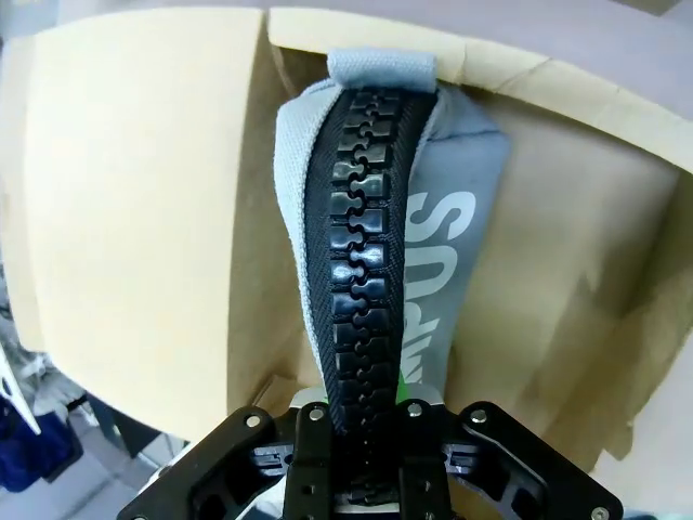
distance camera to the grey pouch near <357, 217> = 8.4 centimetres
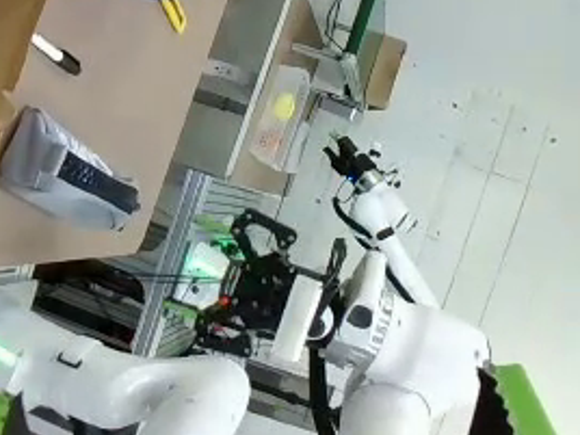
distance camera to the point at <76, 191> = 72.7 centimetres
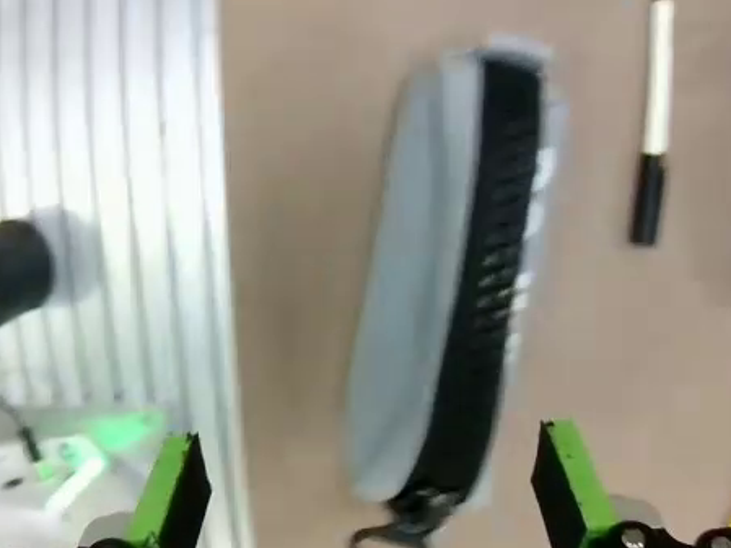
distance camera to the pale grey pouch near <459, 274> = 22.3 centimetres
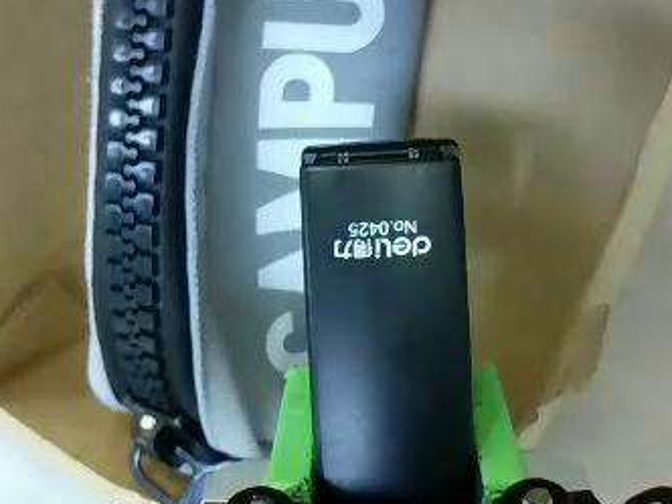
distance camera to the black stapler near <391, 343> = 11.7 centimetres
